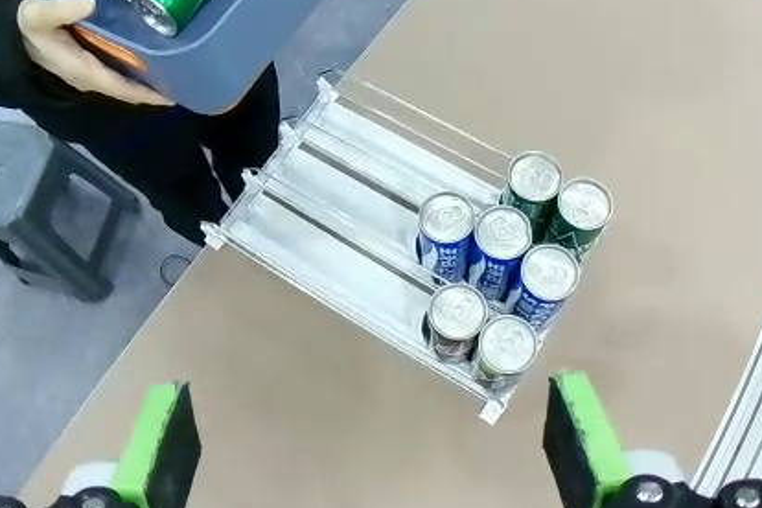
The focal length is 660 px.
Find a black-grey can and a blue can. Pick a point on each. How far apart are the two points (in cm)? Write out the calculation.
Black-grey can: pixel (457, 311), depth ≈ 56.8 cm
Blue can: pixel (503, 234), depth ≈ 57.7 cm
Difference across the image ≈ 7.9 cm
Depth difference = 57.7 - 56.8 = 0.9 cm
Total distance = √(difference across the image² + depth difference²) = √(7.9² + 0.9²) = 8.0 cm
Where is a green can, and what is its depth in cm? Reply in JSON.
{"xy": [580, 219], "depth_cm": 57.6}
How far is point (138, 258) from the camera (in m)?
1.720
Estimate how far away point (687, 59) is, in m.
0.811
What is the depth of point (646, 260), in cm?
69.8
